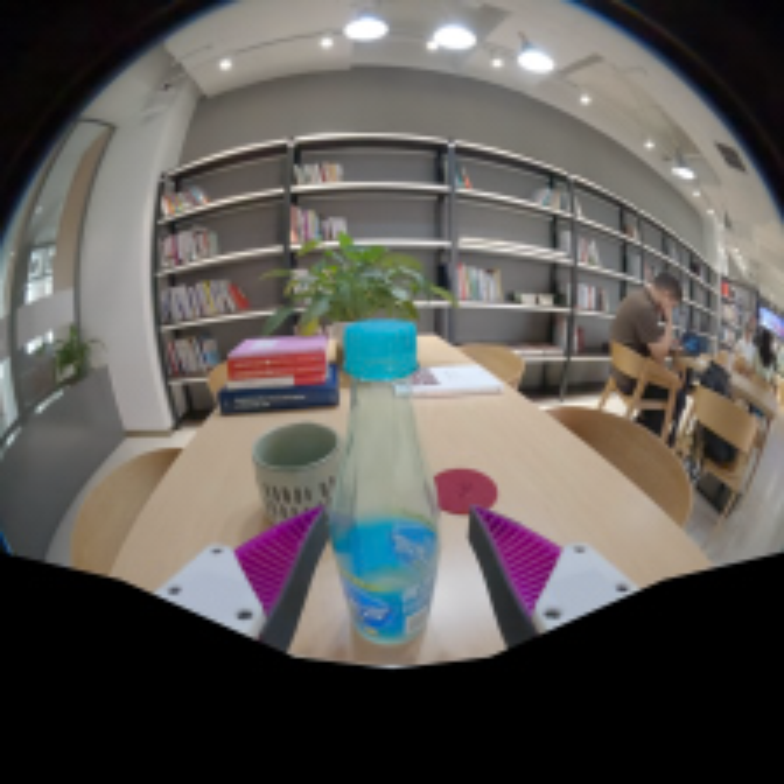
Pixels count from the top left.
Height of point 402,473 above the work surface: 17 centimeters
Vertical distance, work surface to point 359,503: 16 centimeters
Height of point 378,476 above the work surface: 17 centimeters
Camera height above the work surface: 25 centimeters
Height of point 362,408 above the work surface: 20 centimeters
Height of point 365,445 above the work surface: 18 centimeters
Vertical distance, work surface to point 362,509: 15 centimeters
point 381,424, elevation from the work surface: 19 centimeters
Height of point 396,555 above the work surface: 13 centimeters
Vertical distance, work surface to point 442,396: 0 centimeters
